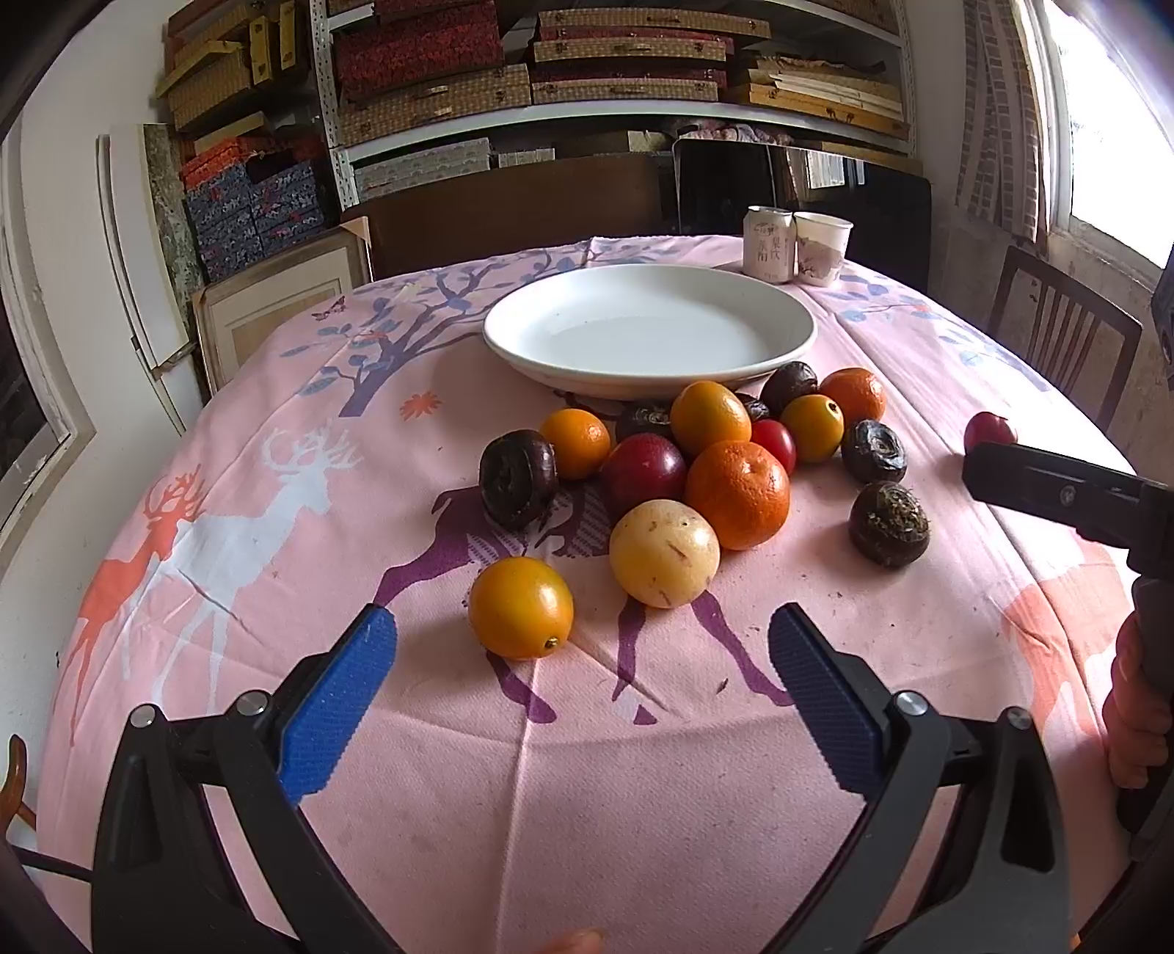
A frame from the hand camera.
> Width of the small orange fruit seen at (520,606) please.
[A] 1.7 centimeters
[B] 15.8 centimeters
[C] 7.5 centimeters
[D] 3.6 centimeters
[D]
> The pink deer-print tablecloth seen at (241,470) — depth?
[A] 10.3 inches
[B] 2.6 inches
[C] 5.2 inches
[A]
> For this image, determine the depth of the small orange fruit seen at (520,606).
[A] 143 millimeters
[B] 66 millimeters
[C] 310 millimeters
[A]
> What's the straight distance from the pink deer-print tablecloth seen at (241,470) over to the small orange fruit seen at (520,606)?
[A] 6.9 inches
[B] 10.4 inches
[B]
